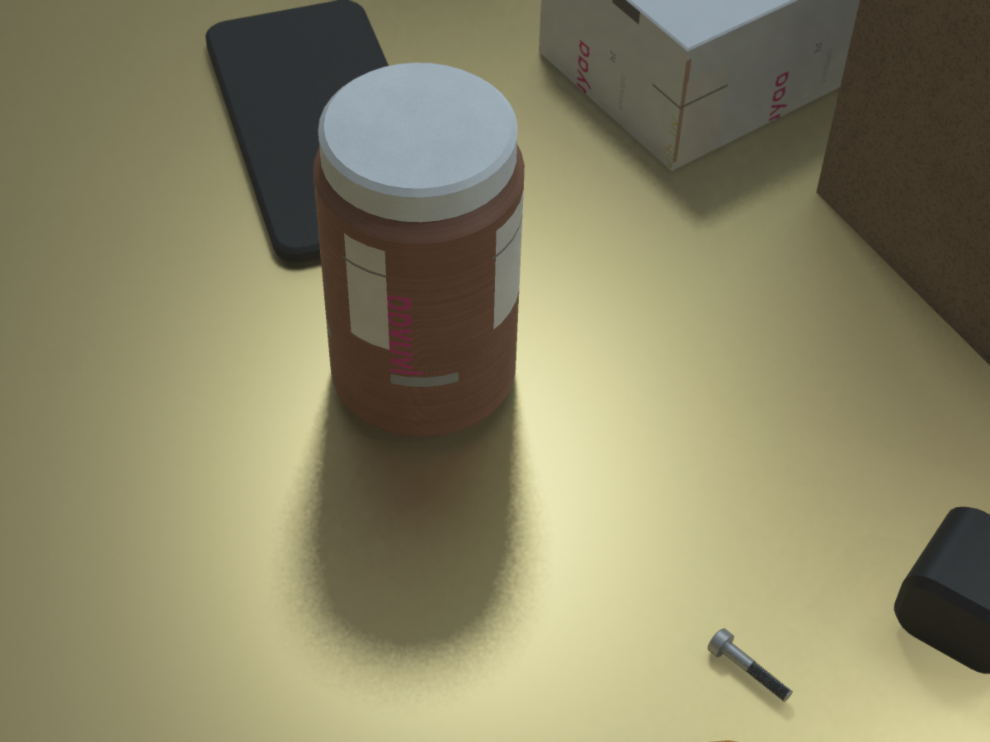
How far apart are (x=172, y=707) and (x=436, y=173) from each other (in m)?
0.20

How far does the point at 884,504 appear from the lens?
0.61m

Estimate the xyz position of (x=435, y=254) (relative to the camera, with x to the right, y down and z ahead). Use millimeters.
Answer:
(-20, -38, 549)

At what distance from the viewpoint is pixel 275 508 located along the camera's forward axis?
23.92 inches

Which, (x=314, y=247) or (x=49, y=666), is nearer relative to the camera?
(x=49, y=666)

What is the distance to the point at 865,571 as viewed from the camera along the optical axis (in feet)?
1.95

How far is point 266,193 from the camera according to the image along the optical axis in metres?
0.70

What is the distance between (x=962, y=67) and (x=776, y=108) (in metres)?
0.15

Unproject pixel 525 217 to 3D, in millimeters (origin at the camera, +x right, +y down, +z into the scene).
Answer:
(13, -65, 706)

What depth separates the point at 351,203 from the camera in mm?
545

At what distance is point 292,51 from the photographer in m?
0.76

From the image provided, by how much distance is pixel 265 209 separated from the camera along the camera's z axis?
0.70 meters

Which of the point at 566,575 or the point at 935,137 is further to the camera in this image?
the point at 935,137

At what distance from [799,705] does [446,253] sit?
0.19 m

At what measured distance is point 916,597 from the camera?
55.9 centimetres

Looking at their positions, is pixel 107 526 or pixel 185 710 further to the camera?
pixel 107 526

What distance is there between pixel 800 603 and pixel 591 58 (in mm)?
275
